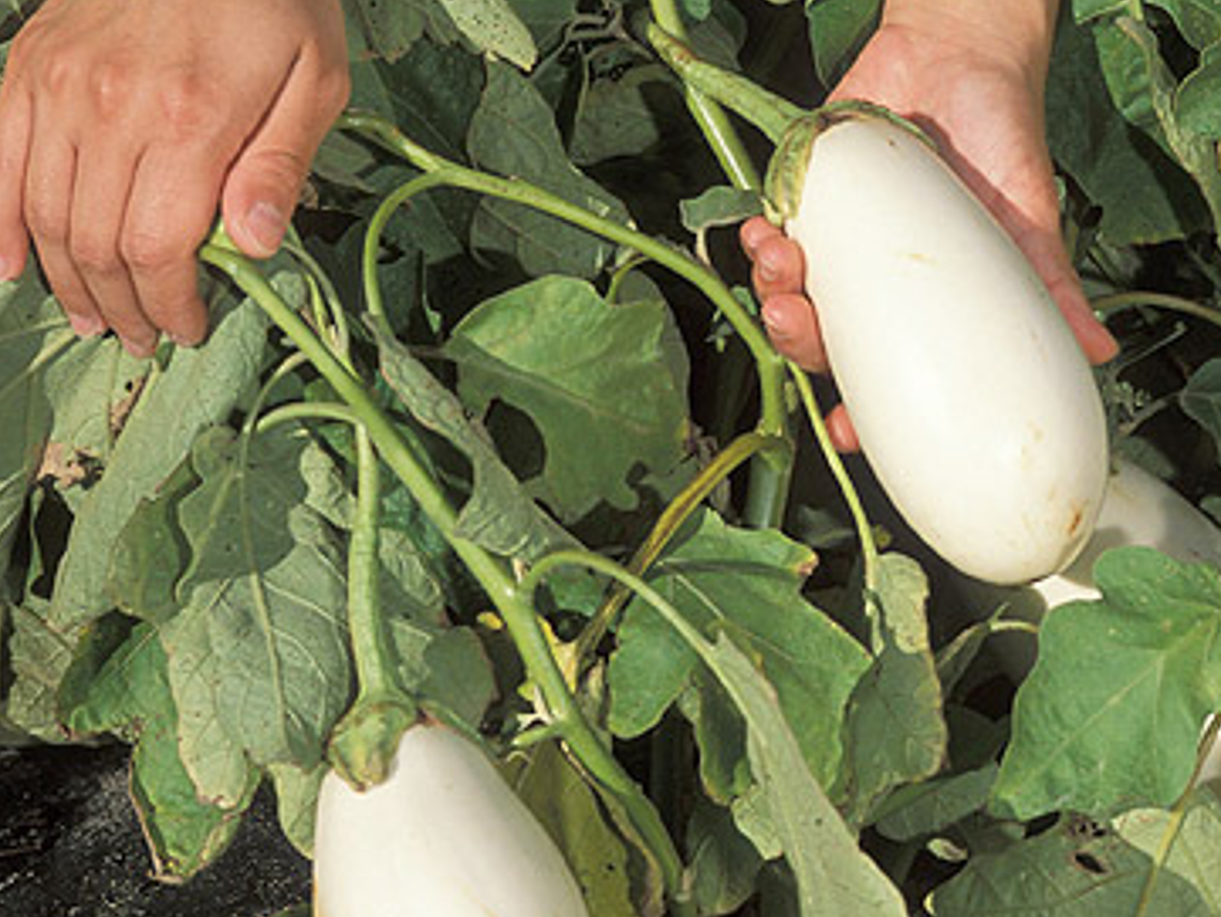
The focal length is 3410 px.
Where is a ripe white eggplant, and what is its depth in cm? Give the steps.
Position in the image: (948, 356)
Endpoints: (837, 116), (1053, 570)
Apparent span = sqrt((1053 - 837)**2 + (570 - 116)**2) = 503 px
Actual span ~ 16.1 cm
Depth = focal length * actual span / apparent span = 3410 * 16.1 / 503 = 109.1 cm
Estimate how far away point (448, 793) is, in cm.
108.6
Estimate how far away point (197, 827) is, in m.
1.224
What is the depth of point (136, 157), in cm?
110.9
